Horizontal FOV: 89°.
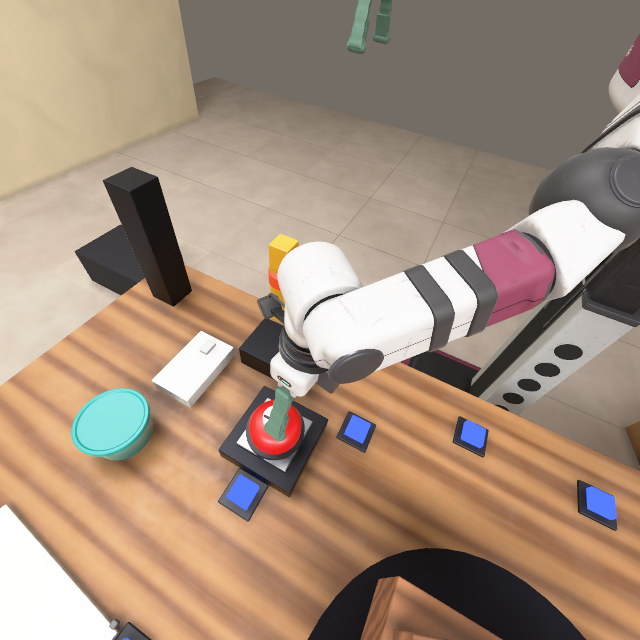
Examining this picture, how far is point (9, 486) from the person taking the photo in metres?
0.473

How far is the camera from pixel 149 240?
22.91 inches

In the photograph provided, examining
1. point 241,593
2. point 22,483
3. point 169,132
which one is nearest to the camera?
point 241,593

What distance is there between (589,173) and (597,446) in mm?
1673

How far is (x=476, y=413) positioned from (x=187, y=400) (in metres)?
0.526

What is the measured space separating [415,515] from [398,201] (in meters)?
2.486

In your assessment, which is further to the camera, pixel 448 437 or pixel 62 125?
pixel 62 125

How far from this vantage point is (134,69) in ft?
8.423

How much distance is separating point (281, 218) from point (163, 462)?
2.021m

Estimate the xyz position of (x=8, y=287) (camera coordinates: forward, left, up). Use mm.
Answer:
(1685, 1615, 169)

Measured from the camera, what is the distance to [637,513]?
20.68 inches

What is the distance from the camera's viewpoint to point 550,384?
86.2 centimetres

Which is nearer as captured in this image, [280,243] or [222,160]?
[280,243]

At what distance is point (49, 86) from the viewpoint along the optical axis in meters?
2.135

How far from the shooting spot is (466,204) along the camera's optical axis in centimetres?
265.8

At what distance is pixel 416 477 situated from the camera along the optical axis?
53.1 cm

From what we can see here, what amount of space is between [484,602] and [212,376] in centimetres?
52.6

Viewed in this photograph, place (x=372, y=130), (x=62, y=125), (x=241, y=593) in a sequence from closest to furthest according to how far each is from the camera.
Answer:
(x=241, y=593) < (x=62, y=125) < (x=372, y=130)

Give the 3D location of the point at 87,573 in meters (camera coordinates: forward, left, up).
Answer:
(0.420, 0.300, -0.327)

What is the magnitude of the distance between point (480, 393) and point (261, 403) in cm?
83.9

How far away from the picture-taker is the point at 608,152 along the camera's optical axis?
9.58 inches

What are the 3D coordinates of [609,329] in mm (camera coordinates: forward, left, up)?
(693, -617, -20)

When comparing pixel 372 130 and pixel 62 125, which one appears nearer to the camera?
pixel 62 125
